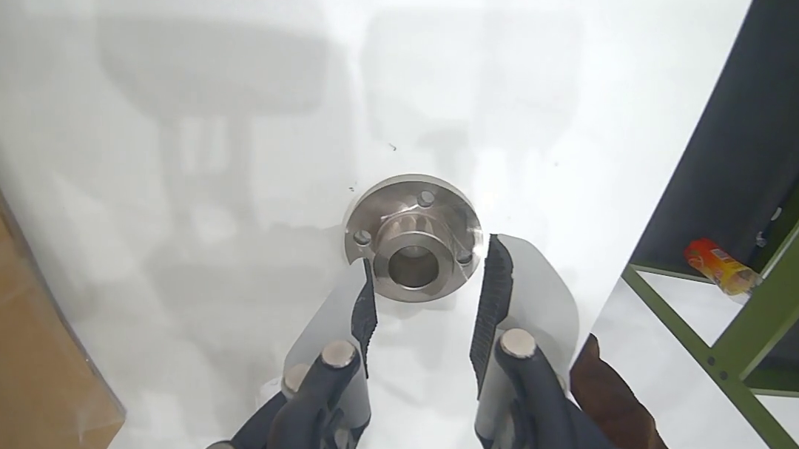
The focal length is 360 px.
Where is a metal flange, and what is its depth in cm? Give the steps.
Location: (413, 261)
Endpoints: (372, 188), (457, 288)
Size in the image = √((457 − 372)² + (288 − 188)²) = 131 px
Real size ≈ 4.8 cm
Distance from the camera = focal length × real size / size in the image = 360 × 4.8 / 131 = 13.2 cm
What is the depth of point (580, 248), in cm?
15.2
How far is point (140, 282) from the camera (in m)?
0.16
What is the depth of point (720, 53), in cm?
11.2
